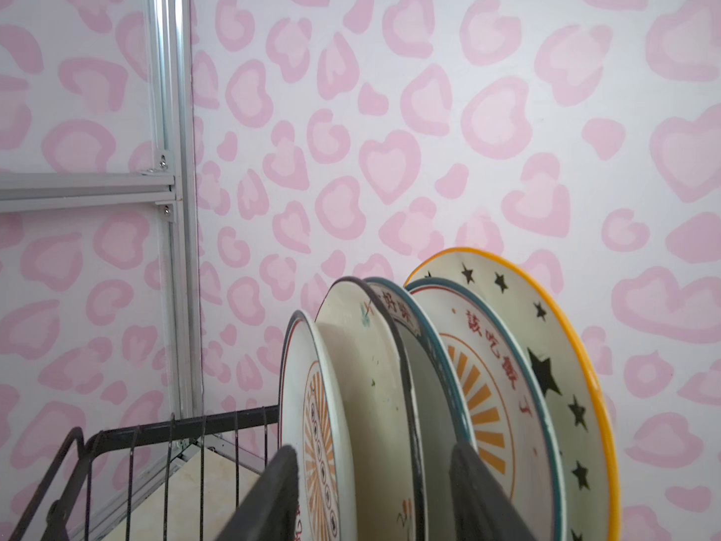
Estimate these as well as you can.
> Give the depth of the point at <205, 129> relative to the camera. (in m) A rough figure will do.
~0.46 m
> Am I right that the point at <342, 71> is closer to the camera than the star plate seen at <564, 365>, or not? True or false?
false
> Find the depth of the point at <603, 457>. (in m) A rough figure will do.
~0.13 m
